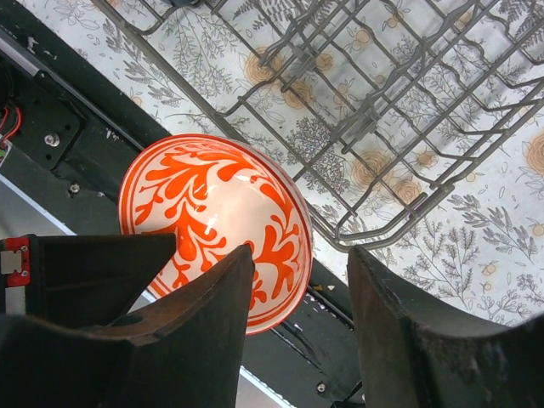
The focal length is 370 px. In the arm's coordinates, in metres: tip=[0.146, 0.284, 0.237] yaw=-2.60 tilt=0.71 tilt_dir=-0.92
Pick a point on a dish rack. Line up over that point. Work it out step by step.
Dish rack: at (468, 63)
Going straight down, the gripper lands at: (307, 229)
Offset right in the image ≈ 0.138 m
Offset up in the image ≈ 0.120 m
Image right, in the arm's axes = (cos(yaw), sin(yaw)) = (cos(-2.60), sin(-2.60)) = (-0.857, -0.516)
Image up, in the arm's axes = (-sin(yaw), cos(yaw)) = (0.516, -0.857)
Move = offset right * image right + offset up * image up = 0.138 * (-0.857, -0.516) + 0.120 * (0.516, -0.857) = (-0.056, -0.174) m
New position = tip + move = (0.146, 0.284) + (-0.056, -0.174) = (0.090, 0.110) m
Distance to move = sqrt((-0.056)^2 + (-0.174)^2) = 0.183 m
Lined up before the move (within 0.02 m)? 0.183 >= 0.02, so no
